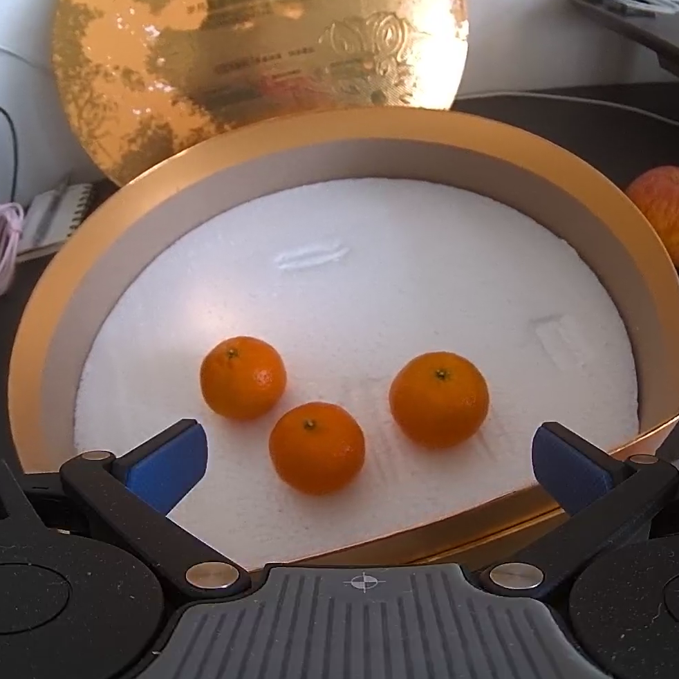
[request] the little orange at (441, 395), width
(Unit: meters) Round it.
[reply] 0.05 meters
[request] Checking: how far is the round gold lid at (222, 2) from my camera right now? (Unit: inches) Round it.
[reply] 14 inches
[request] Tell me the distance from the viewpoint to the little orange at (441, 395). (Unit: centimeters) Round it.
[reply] 24 centimeters
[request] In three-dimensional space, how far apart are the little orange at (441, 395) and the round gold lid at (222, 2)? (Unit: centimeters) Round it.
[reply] 35 centimeters
